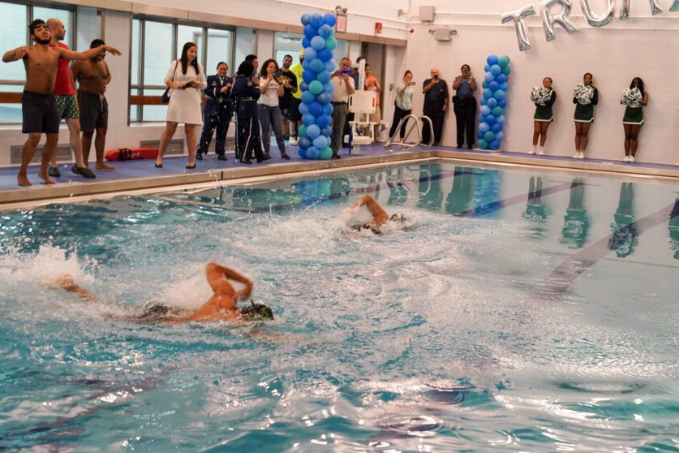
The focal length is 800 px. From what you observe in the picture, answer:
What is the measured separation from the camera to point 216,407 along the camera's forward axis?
366 centimetres

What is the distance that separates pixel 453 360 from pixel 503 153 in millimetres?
14945

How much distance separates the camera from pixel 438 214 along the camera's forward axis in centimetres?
938

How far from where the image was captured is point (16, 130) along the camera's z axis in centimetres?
1067

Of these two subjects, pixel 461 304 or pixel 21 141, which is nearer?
pixel 461 304

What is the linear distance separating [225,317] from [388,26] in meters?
16.0

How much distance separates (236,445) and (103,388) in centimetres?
84

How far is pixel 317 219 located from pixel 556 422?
501 cm

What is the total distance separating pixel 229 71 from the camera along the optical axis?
15008 millimetres

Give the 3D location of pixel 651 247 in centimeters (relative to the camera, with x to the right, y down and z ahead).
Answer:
(323, 21, 820)

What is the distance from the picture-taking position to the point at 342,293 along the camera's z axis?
18.5 ft

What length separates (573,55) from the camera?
18275 millimetres

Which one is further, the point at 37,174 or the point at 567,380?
the point at 37,174

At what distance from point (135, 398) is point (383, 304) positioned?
2.14 metres

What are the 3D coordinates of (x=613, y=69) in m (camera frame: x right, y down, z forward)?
(6.20, -3.55, 17.90)

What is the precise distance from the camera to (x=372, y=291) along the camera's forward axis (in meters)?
5.75

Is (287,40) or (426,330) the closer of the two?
(426,330)

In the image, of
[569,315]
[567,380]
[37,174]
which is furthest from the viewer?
[37,174]

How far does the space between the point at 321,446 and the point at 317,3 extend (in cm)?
1439

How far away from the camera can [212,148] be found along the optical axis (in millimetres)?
14617

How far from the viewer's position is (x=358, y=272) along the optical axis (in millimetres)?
6274

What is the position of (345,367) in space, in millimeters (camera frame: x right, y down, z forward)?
(30, 740, 4205)

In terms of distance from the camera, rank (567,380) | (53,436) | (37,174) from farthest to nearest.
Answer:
(37,174) → (567,380) → (53,436)
